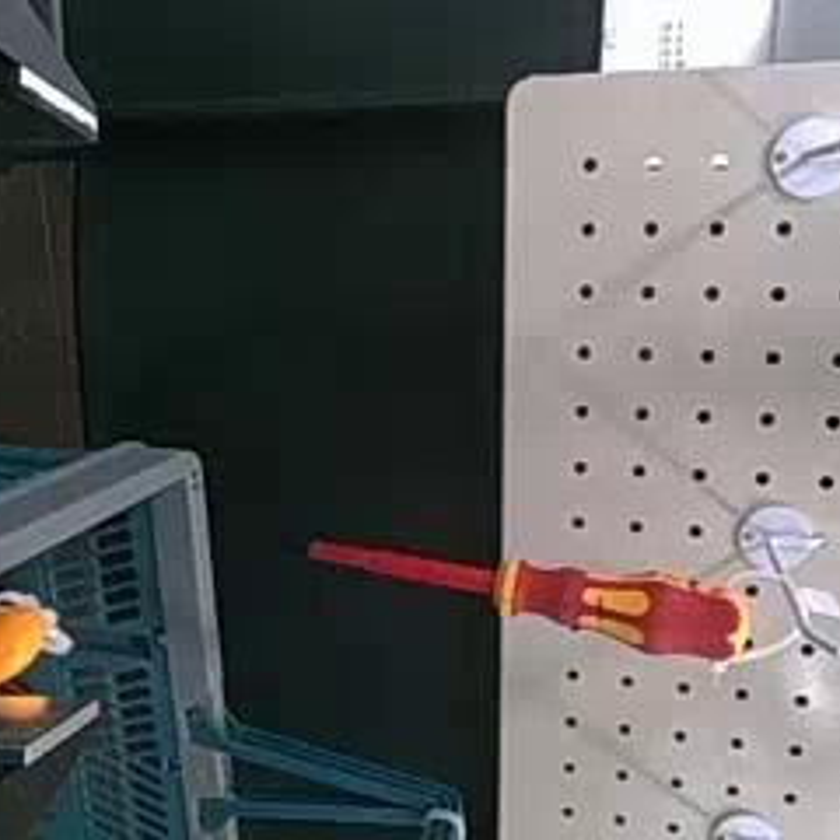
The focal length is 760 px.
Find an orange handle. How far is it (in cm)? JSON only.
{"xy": [670, 617], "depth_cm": 29.6}
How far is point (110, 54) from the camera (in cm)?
41.9
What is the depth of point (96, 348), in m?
0.452
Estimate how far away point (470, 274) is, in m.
0.391
